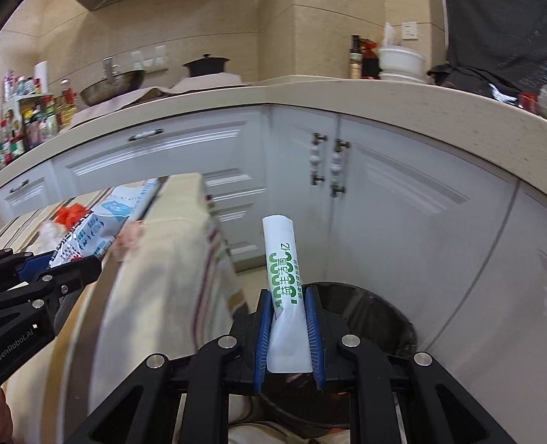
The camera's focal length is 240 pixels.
Prompt: What is the distance between the camera and the white green-printed sachet at 285,272? Measure in millimetres. Tell me briefly.
Response: It's 124 mm away.

Prompt: Given the black-lined round bin at 381,318 and the spot at pixel 393,352, return the one closer to the camera. Tell me briefly.
Response: It looks like the spot at pixel 393,352 is nearer.

Prompt: Can you tell how far the spot at pixel 304,158 is from the camera? Measure in millimetres. Tell me briefly.
Response: It's roughly 592 mm from the lens.

